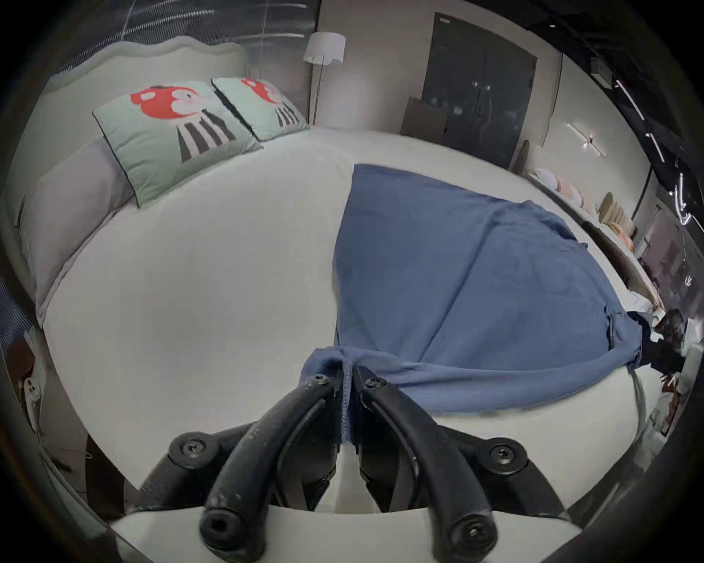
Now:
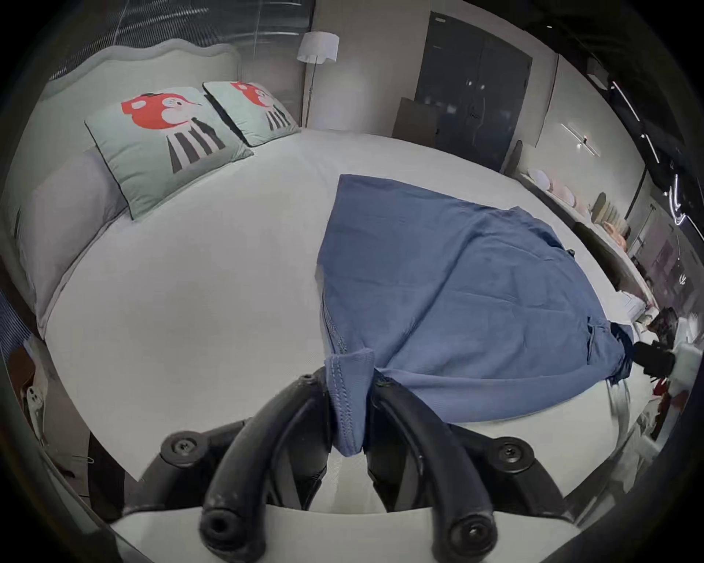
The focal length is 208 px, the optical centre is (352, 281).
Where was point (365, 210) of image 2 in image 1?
[383, 199]
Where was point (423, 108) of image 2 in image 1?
[430, 108]
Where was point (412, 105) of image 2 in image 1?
[419, 105]
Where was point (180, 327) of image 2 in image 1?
[185, 315]
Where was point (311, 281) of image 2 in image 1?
[330, 266]
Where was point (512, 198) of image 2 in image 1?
[523, 192]
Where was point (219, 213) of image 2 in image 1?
[230, 201]
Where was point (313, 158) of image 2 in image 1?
[324, 151]
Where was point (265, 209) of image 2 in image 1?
[278, 197]
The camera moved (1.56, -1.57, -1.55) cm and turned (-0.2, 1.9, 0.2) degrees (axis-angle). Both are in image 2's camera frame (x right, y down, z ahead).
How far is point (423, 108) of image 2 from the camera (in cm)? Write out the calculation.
Same point in image 1: (430, 108)
Lens distortion: too large to triangulate
Estimated depth ≈ 135.8 cm
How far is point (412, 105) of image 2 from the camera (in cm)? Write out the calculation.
Same point in image 1: (419, 105)
Lens distortion: too large to triangulate
Estimated depth ≈ 136.6 cm
